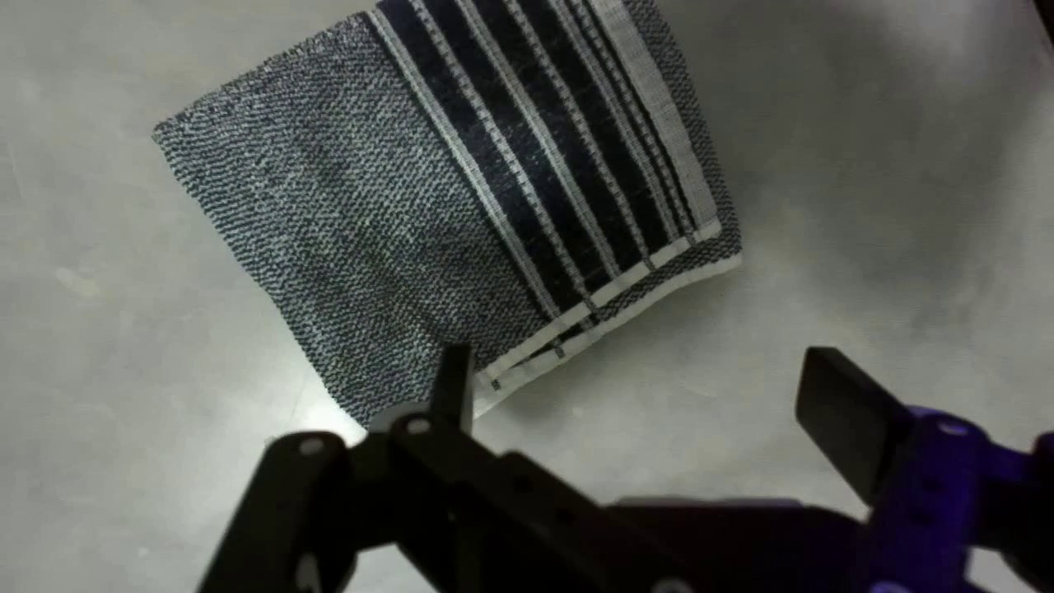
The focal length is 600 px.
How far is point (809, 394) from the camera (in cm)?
15.8
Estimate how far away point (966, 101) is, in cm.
38.8
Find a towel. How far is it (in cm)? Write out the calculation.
Pixel: (370, 207)
Opposite edges: (270, 298), (683, 55)
Size in the image = sqrt((683 - 270)^2 + (298 - 55)^2) = 479 px
True size ≈ 24.2 cm
Distance = focal length * true size / size in the image = 600 * 24.2 / 479 = 30.3 cm
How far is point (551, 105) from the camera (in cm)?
29.6
